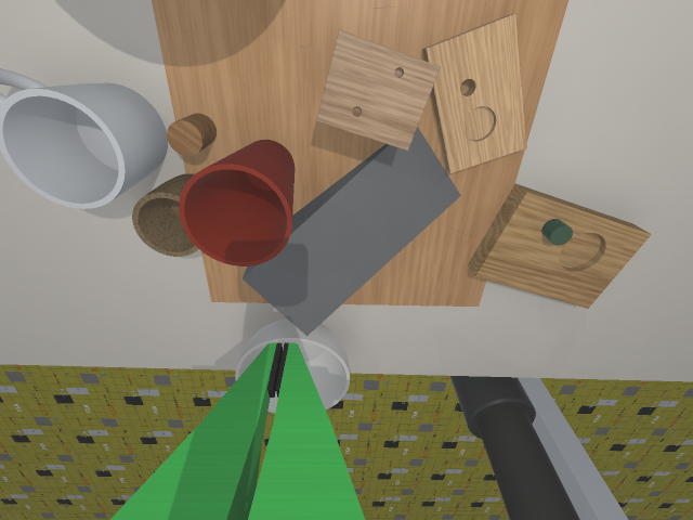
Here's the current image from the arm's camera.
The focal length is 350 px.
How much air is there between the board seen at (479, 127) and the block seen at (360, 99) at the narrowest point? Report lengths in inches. 0.2in
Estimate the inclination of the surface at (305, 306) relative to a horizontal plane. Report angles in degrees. 19°
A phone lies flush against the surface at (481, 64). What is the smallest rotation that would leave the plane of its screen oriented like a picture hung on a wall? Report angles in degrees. 90°
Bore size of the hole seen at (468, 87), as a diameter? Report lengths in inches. 0.5in
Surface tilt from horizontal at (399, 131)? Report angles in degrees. 0°
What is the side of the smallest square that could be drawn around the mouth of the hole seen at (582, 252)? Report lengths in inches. 1.7in
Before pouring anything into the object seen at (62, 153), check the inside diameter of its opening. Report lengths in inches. 2.7in
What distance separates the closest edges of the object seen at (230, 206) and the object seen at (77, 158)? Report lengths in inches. 2.1in
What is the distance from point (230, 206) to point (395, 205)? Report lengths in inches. 5.4in
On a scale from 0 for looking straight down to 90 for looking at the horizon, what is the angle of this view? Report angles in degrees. 31°
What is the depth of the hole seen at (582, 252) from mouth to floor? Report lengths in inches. 0.3in
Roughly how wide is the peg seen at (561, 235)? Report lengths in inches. 0.7in
